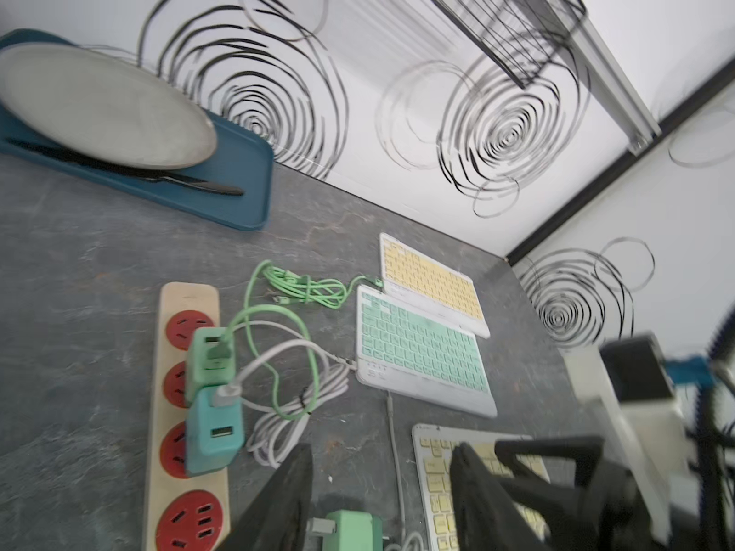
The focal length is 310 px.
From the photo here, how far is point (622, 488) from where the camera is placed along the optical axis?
16.0cm

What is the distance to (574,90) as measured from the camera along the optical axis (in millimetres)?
592

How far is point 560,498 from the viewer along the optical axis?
160mm

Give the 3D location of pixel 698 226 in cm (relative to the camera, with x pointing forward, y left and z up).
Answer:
(58.6, -67.0, 9.4)

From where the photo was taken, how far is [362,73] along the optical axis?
518 mm

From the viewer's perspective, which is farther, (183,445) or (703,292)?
(703,292)

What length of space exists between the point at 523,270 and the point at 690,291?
367 mm

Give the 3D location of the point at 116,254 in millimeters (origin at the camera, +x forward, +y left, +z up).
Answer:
(311, 242, 19)

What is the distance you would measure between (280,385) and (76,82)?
0.422 m

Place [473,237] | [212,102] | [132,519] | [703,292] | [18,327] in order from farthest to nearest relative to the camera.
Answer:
[473,237]
[703,292]
[212,102]
[18,327]
[132,519]

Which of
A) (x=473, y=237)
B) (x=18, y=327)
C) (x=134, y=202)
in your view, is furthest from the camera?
(x=473, y=237)

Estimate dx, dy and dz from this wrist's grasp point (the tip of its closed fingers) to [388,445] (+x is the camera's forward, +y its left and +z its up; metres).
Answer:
(0.238, -0.019, -0.122)

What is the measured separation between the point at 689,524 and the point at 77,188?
20.97 inches

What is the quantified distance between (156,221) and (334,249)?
225 mm

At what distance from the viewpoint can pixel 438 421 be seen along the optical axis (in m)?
0.385

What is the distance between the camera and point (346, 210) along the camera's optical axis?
568 mm

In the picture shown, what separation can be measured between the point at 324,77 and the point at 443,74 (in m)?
0.207

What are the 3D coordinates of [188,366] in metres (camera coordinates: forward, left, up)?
(0.225, 0.126, -0.061)

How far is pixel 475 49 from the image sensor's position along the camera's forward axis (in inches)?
20.35

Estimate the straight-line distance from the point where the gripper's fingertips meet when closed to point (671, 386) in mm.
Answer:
160

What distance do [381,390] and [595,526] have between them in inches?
9.73

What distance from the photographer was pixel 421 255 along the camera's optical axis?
60.1 cm

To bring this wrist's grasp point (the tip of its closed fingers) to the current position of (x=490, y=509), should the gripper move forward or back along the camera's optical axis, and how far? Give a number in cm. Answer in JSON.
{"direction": "back", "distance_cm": 3.0}

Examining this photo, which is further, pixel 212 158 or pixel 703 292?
pixel 703 292

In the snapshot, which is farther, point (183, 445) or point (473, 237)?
point (473, 237)

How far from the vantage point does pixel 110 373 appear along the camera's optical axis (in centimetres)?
25.2

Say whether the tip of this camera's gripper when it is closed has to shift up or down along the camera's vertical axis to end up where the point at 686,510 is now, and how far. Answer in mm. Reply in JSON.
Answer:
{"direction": "down", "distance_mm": 61}
